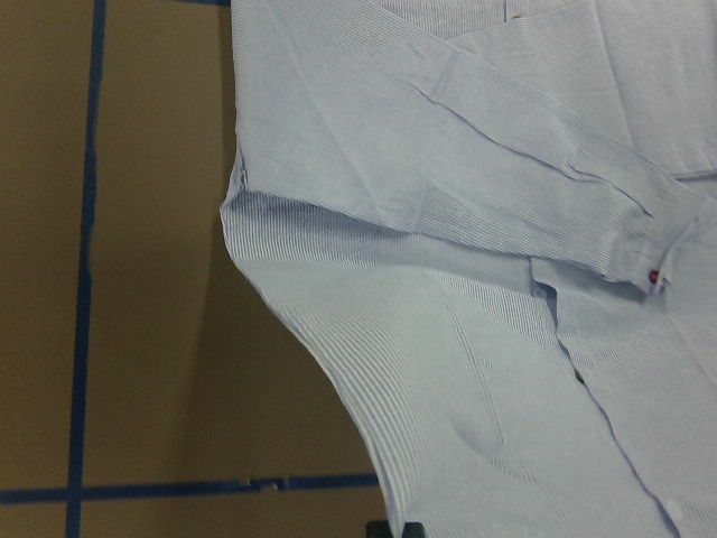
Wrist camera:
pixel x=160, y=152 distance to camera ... 16 in.
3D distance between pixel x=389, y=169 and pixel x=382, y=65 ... 4 in.
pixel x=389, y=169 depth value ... 17 in.
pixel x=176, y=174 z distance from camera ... 16 in.
